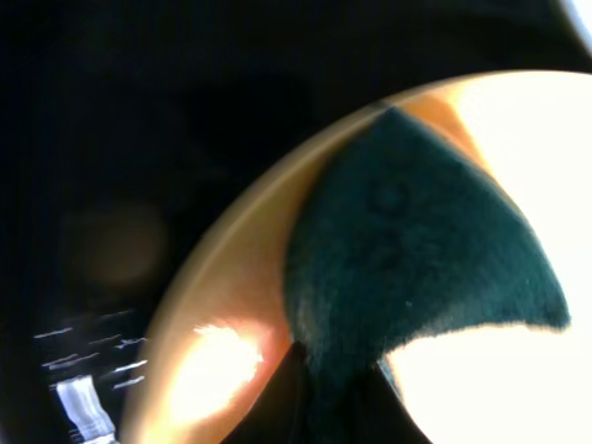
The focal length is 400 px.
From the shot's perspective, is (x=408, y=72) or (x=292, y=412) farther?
(x=408, y=72)

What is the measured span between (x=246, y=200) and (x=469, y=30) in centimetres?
6.9

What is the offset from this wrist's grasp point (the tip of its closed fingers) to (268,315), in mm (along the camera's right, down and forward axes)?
(-14, -12, 2)

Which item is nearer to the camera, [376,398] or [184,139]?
[376,398]

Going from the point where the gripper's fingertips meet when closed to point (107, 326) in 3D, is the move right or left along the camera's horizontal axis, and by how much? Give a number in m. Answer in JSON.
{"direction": "left", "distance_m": 0.053}

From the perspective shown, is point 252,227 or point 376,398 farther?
point 252,227

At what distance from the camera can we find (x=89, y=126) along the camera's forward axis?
0.302ft

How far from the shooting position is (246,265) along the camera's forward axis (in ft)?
0.313

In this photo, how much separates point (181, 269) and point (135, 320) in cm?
1.8

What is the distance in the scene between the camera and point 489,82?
0.091m

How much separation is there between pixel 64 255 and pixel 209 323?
0.121 feet

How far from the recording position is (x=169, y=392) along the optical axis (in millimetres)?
104

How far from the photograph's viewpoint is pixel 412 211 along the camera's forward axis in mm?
88

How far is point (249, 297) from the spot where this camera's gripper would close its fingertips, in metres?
0.024

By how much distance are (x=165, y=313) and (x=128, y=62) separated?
0.058 meters

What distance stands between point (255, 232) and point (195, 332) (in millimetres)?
29

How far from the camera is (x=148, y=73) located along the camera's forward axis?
0.091 metres

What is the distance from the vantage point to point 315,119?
0.096 meters

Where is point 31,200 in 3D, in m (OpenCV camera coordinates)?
(-0.059, -0.005, 0.094)

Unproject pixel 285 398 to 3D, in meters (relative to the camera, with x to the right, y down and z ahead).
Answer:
(-0.002, 0.029, 0.066)

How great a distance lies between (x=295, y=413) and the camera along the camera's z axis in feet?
0.208

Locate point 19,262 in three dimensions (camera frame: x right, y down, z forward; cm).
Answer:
(-6.3, 0.9, 9.7)

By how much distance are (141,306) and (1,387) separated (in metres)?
0.036

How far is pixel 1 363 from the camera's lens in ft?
0.322
